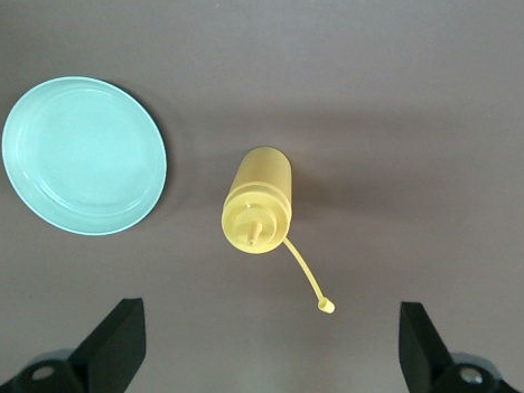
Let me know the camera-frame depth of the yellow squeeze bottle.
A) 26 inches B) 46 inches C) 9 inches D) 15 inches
D)
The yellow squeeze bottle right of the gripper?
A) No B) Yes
A)
